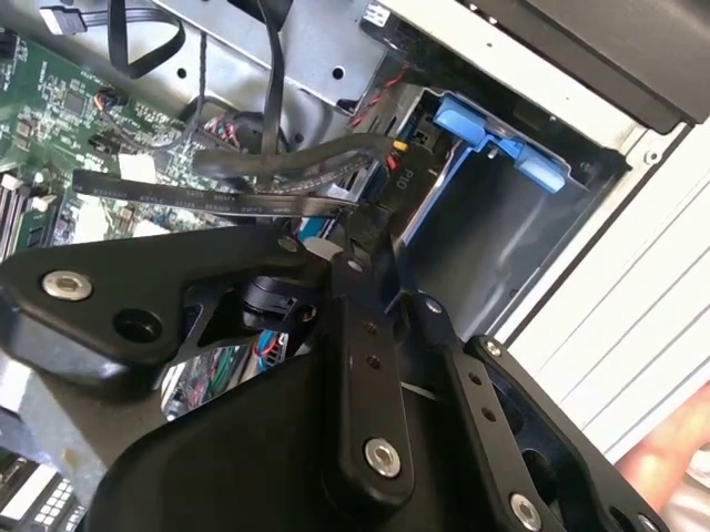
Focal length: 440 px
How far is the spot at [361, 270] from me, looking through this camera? 4.7in
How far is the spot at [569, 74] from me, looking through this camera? 4.8in
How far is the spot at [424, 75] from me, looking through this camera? 6.0in
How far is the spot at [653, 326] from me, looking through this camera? 14.1in
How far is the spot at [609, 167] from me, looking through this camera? 5.4in
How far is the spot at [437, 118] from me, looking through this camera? 5.4in
